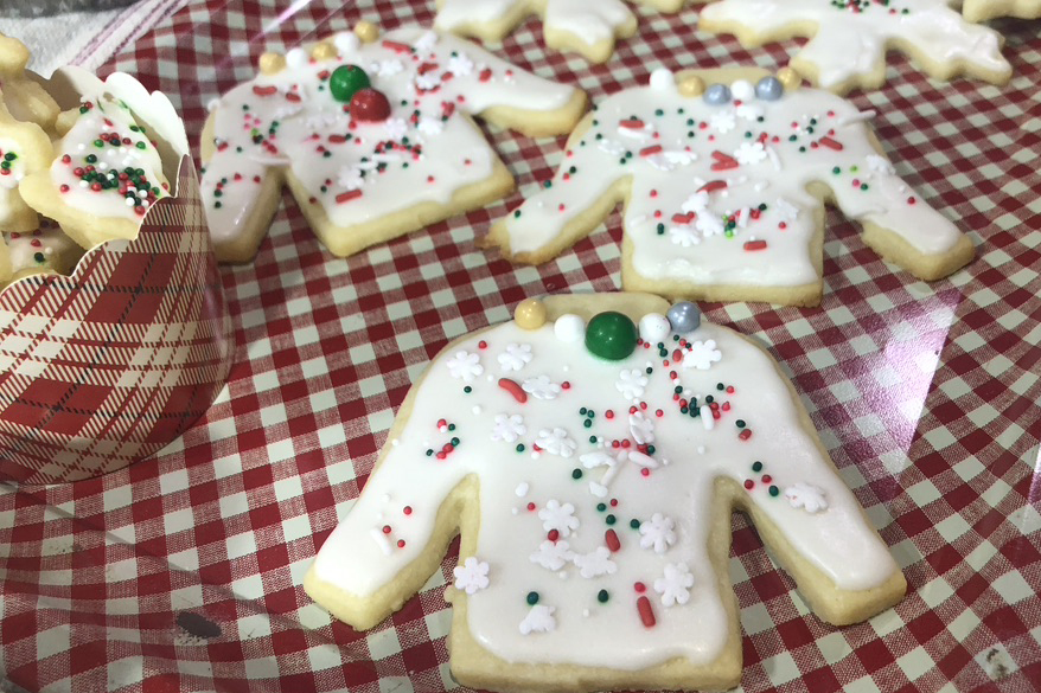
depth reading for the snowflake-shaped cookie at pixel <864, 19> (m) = 0.37
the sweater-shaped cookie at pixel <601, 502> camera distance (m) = 0.27
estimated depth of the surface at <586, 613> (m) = 0.25
